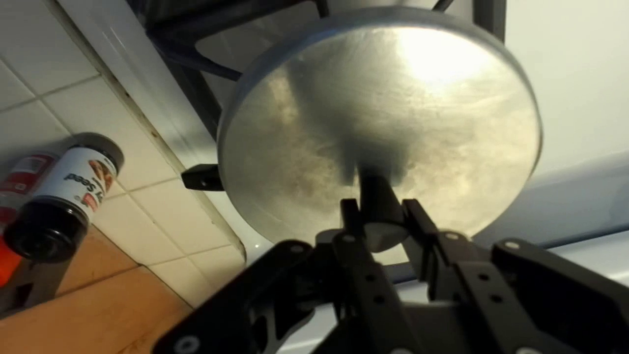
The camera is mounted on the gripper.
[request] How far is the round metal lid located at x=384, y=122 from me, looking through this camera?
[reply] 154mm
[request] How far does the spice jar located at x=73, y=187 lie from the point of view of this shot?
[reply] 274mm
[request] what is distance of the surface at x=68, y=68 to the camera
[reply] 282mm
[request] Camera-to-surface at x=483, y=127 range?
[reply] 156mm
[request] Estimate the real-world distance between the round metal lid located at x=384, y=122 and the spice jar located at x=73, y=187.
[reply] 246mm
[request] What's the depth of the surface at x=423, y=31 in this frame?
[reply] 130mm
